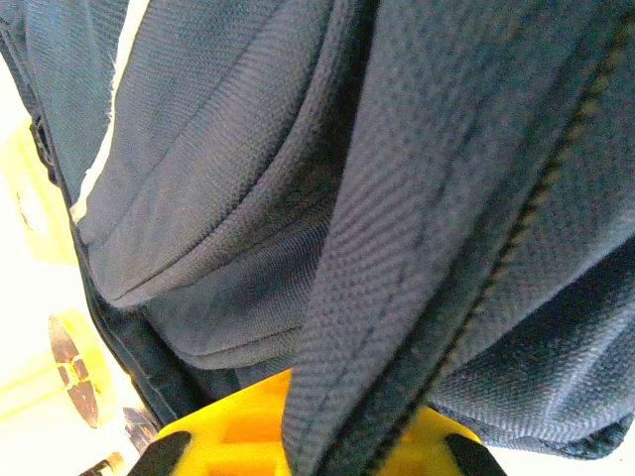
The z-distance from the camera to the surface at [43, 331] is 619 mm.
The surface at [190, 424] and the surface at [42, 305] differ in depth, and the closer of them is the surface at [190, 424].
The depth of the surface at [240, 435] is 68 mm.
The extra depth of the surface at [86, 399] over the surface at [52, 18] is 302 mm.
From the viewpoint of this photo, the surface at [291, 409] is 70 mm away.
The vector from the surface at [190, 424] to the surface at [52, 18] has a length of 188 mm.
